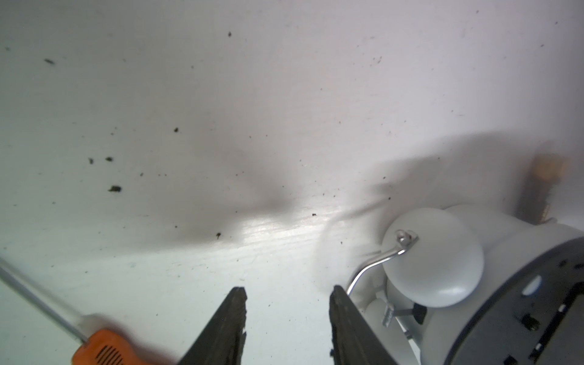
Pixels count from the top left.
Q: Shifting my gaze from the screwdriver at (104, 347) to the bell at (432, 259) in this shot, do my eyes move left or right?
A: right
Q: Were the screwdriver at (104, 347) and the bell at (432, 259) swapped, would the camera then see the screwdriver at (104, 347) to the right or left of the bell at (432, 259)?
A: right
